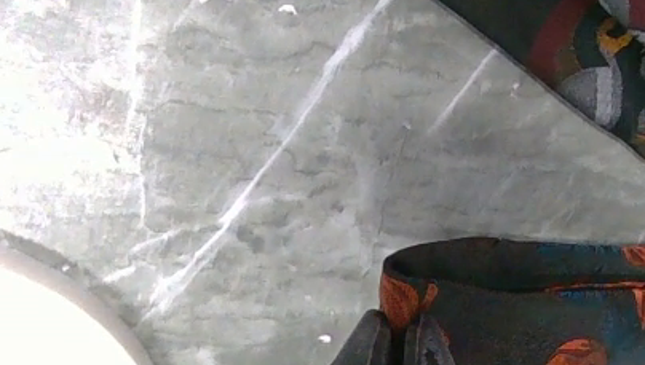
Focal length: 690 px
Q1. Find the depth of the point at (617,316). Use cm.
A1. The point at (617,316) sits about 17.1 centimetres away.

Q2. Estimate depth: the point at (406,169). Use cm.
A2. 18.2 centimetres, roughly.

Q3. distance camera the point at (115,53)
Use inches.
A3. It's about 6.6 inches away.

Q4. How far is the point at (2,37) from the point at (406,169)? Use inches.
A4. About 3.8 inches, straight-line.

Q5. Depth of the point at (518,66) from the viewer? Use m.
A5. The camera is 0.173 metres from the point at (518,66).

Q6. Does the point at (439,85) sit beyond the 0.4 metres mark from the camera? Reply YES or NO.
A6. NO

